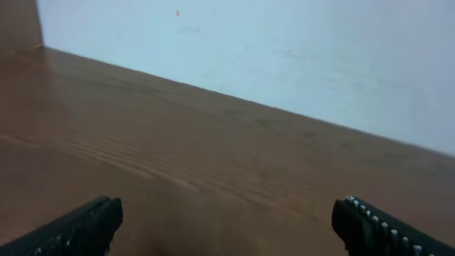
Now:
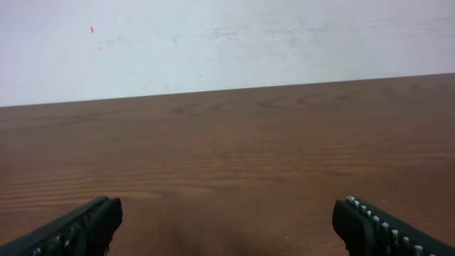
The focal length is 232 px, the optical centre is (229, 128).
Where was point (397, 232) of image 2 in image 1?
on the gripper
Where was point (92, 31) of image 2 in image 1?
[177, 15]
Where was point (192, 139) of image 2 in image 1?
[236, 145]
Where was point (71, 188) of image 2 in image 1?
[119, 151]
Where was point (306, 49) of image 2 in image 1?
[367, 97]
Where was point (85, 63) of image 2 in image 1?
[159, 41]
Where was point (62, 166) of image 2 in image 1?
[114, 127]
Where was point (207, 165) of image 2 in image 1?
[246, 176]
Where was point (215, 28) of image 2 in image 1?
[289, 48]
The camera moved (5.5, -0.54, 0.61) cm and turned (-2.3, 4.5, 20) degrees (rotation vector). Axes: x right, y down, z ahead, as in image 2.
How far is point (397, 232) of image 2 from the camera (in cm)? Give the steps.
Same point in image 1: it moves with the camera, so can't triangulate
Depth by eye ~ 6.7 cm
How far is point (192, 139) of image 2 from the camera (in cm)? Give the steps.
Same point in image 1: (236, 145)
Lens distortion: small
Without the rotation = (236, 145) rotated by (2.3, -4.5, -20) degrees = (222, 136)
Disparity in x = 222 - 192 = 30 px
Pixels from centre = 222 - 229 = -7 px
Depth = (focal length * move right - pixels from centre * move ahead) / disparity = (232 * 5.5 - (-7) * 0.61) / 30 = (1276 - (-4.27)) / 30 = 1280.27 / 30 = 42.7 cm
